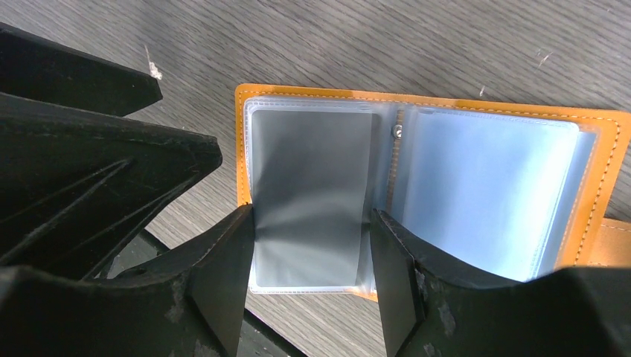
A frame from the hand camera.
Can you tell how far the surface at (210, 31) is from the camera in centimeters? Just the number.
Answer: 16
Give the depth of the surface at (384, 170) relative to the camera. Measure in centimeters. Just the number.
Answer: 14
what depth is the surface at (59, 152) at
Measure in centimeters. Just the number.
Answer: 9
